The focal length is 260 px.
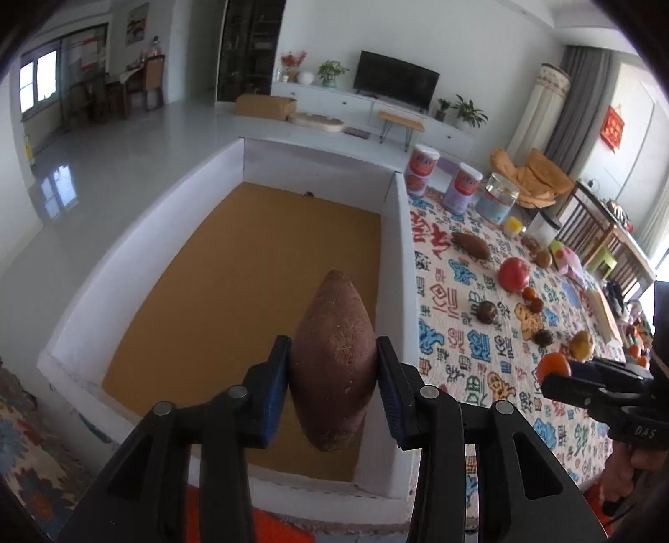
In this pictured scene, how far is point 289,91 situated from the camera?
7.689 ft

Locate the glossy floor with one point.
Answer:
[54, 188]

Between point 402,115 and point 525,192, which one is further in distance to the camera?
point 402,115

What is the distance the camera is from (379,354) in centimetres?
9.1

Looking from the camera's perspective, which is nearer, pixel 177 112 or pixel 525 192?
pixel 525 192

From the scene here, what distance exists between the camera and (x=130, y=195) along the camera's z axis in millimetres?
1312

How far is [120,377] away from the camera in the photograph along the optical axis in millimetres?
195

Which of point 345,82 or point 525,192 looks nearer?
point 525,192

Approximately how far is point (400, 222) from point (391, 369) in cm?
26.1

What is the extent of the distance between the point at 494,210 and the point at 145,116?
4.061 m

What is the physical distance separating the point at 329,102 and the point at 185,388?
295.3 cm

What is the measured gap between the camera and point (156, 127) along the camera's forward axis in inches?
83.65

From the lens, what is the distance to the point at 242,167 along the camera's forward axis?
0.446 meters

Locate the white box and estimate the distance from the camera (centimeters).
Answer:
(318, 161), 42.5 centimeters

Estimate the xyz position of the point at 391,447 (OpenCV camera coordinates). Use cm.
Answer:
(4.2, 11.9, 14.7)

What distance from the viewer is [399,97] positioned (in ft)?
7.361

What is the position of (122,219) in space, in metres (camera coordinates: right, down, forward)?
(-1.271, -0.347, 1.170)

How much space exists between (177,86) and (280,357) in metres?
4.495

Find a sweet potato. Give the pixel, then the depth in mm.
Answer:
(333, 359), 80 mm

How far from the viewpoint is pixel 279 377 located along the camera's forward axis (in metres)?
0.080
